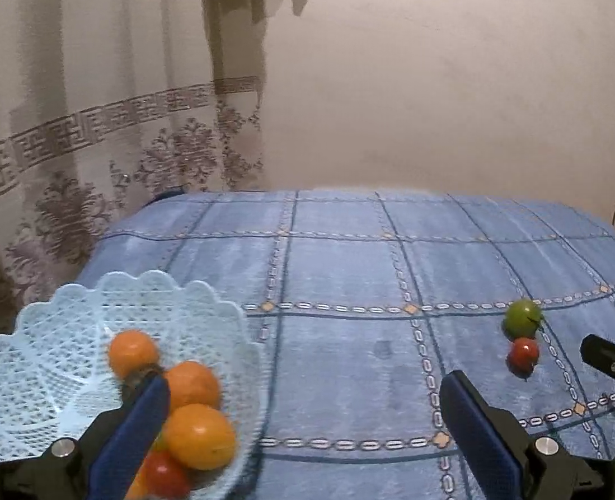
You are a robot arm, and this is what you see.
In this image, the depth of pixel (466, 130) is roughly 1.03 meters.
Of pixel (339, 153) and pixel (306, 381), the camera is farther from pixel (339, 153).
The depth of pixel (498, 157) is 1.05 meters.
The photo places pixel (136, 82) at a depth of 0.50 meters.
